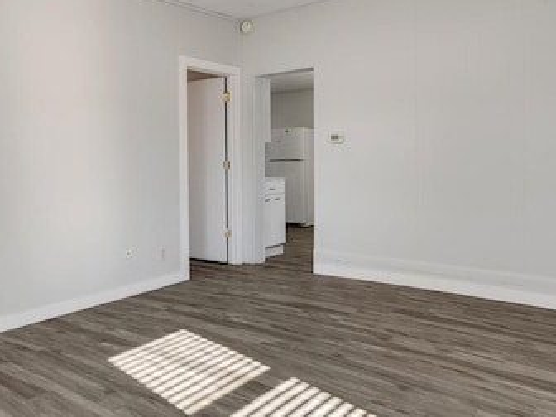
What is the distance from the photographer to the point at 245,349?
10.3 feet

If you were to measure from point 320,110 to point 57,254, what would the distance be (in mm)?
2820

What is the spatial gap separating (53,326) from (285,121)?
23.6ft

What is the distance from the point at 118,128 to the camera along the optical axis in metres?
4.10

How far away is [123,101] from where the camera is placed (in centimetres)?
412

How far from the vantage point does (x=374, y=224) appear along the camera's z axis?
478cm

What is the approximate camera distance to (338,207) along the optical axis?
4975mm

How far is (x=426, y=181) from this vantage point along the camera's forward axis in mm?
4480

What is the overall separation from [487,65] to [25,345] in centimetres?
401

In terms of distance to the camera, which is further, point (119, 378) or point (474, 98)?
point (474, 98)

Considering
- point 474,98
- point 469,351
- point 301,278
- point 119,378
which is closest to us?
point 119,378

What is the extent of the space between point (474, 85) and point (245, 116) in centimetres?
230

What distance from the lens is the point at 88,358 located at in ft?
9.66

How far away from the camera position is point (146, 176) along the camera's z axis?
14.4ft

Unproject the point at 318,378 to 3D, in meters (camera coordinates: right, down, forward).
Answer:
(0.20, 0.89, 2.76)

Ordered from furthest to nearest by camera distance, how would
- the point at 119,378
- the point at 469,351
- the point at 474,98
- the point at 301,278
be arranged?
1. the point at 301,278
2. the point at 474,98
3. the point at 469,351
4. the point at 119,378

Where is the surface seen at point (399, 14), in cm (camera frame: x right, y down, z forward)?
(108, -176, 443)

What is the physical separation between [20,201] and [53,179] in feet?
1.00

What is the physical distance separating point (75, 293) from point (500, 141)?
359cm

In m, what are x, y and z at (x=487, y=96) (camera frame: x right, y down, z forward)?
(1.68, -0.92, 4.14)

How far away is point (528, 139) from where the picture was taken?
4008 millimetres

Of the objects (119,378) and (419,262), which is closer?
(119,378)

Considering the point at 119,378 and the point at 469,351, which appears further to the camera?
the point at 469,351
